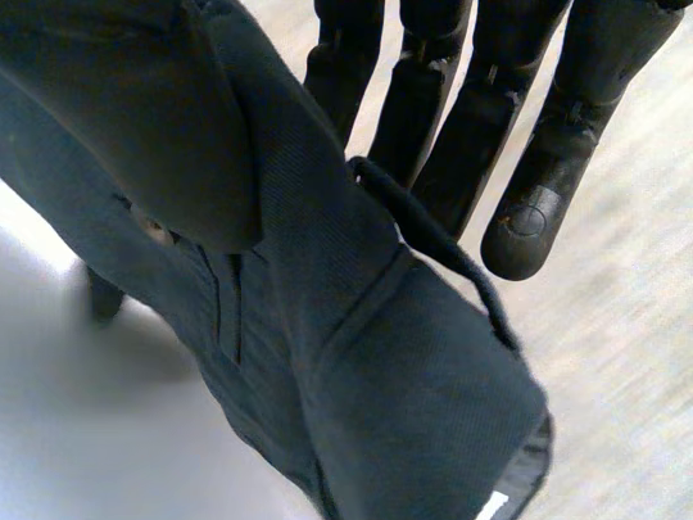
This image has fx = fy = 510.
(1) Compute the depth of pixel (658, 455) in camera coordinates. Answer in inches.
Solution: 18.1 inches
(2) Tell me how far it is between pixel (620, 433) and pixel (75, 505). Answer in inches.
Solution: 18.1 inches
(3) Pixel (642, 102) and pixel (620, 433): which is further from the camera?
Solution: Pixel (642, 102)
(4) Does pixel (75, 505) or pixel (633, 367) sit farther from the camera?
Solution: Pixel (633, 367)
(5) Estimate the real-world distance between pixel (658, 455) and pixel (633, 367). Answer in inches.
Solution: 3.2 inches
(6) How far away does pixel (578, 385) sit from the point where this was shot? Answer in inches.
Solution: 19.5 inches
